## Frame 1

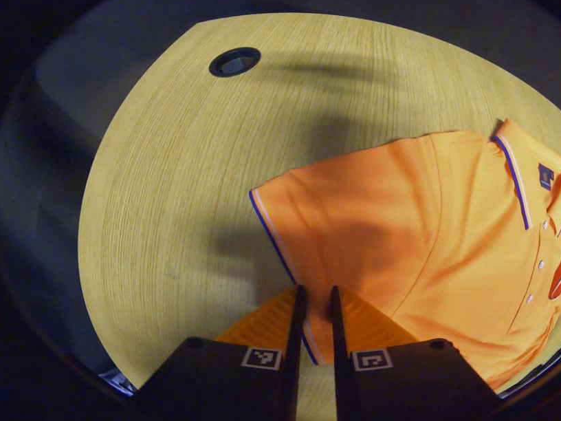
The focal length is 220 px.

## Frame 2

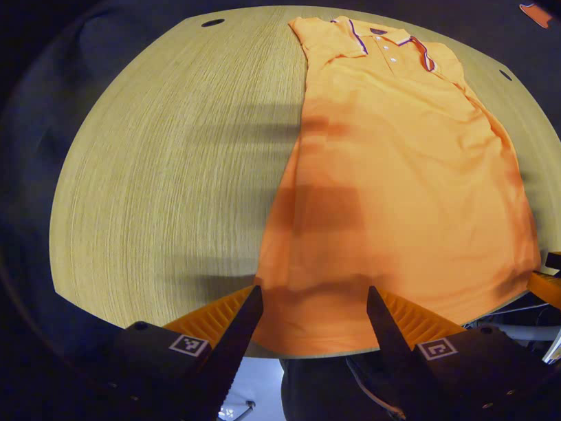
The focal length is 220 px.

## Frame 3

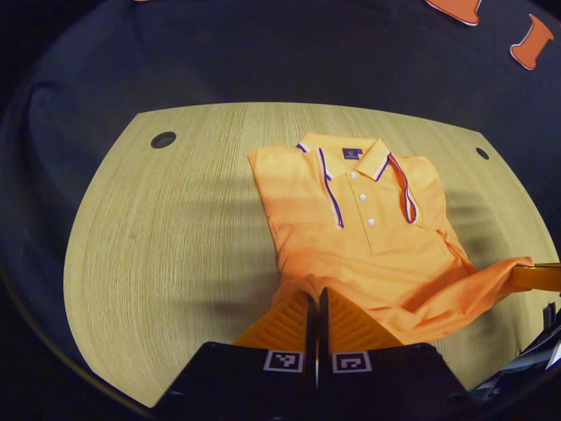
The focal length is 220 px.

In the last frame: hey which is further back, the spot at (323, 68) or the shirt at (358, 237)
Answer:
the spot at (323, 68)
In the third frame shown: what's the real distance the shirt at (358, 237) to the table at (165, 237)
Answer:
0.264 meters
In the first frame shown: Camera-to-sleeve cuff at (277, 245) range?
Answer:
0.144 meters
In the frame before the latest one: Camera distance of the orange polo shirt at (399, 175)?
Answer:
0.187 meters
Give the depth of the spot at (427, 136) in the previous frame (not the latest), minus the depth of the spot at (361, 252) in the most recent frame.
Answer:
-0.070 meters
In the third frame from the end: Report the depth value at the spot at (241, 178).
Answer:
0.153 meters
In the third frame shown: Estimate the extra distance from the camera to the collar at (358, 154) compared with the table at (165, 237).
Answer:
0.105 meters
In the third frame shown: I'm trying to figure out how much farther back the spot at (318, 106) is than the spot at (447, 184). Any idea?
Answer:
0.145 meters
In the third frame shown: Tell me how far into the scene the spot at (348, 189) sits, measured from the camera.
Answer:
0.327 meters
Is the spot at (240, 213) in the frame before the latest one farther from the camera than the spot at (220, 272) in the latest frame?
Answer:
nope
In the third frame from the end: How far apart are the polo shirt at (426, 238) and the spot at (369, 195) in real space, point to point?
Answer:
0.054 meters
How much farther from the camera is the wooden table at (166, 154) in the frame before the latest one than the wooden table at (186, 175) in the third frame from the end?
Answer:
0.048 meters
